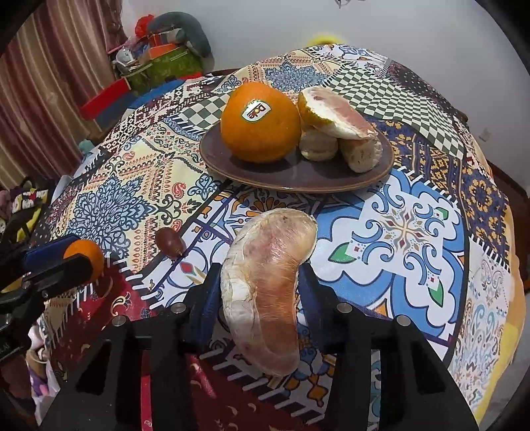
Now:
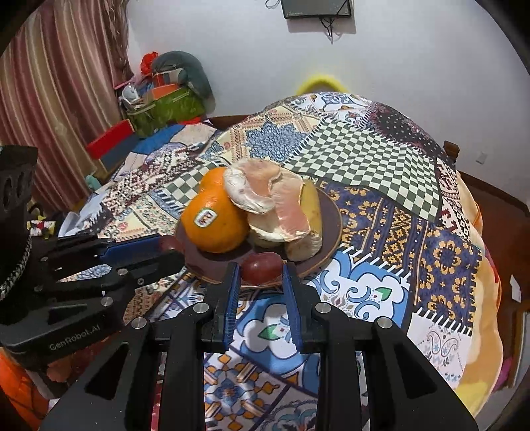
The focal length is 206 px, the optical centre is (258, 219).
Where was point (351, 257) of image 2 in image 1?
[407, 175]
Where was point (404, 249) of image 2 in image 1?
[447, 178]
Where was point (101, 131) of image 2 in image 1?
[94, 94]
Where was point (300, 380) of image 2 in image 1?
[390, 310]
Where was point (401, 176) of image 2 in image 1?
[428, 119]
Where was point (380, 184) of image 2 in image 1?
[412, 121]
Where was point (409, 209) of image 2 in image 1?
[439, 149]
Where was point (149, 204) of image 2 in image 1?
[162, 129]
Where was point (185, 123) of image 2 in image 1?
[185, 78]
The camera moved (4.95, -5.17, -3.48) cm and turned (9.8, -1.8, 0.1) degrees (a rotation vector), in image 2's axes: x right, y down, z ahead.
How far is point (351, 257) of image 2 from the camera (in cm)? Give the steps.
In image 1: (407, 175)
Lens distortion: too large to triangulate
Estimated depth ≈ 18.4 cm
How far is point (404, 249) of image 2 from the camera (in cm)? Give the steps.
In image 1: (447, 178)
Lens distortion: too large to triangulate
Estimated depth ≈ 18.3 cm
